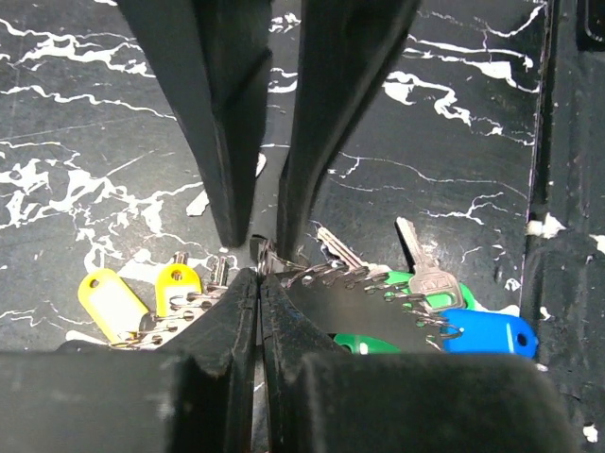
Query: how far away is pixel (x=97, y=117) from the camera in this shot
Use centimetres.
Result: 24.4 centimeters
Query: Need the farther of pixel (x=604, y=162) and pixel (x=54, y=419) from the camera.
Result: pixel (x=604, y=162)
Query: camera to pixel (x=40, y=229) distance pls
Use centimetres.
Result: 21.3 centimeters
